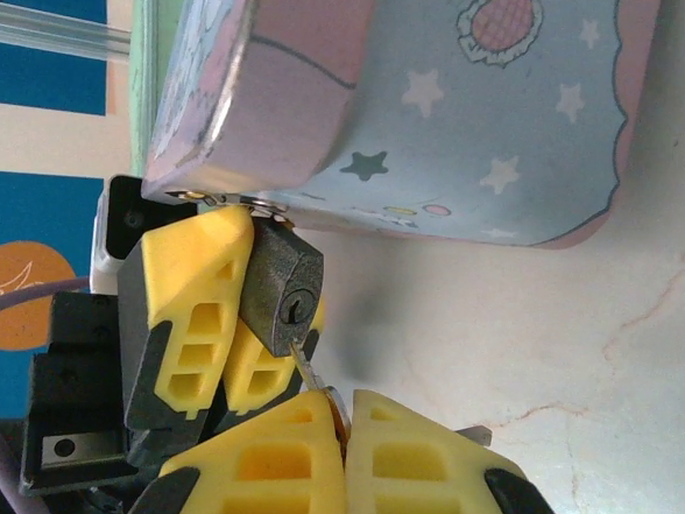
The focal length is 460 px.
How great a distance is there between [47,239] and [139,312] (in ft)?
2.25

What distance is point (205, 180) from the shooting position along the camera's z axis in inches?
3.43

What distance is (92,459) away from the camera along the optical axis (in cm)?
14.8

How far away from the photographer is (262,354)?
0.14 metres

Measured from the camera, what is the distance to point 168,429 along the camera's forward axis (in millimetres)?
143

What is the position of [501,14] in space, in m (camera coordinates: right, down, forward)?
(0.025, -0.039, 0.072)

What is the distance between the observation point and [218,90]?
6.1 centimetres

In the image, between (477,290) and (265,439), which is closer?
(265,439)

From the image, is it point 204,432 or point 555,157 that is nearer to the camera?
point 555,157

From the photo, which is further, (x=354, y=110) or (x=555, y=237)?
(x=555, y=237)

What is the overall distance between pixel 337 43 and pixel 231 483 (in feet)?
0.20

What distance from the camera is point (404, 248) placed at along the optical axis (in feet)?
0.61

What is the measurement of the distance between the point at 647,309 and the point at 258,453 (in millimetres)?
87

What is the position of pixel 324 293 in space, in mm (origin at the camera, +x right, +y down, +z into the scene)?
(-10, 20, 257)

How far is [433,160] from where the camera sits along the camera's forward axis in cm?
7.7

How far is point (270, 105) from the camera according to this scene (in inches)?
2.41

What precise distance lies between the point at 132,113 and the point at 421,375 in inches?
20.51

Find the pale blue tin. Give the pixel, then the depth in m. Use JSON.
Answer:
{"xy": [466, 114], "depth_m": 0.074}
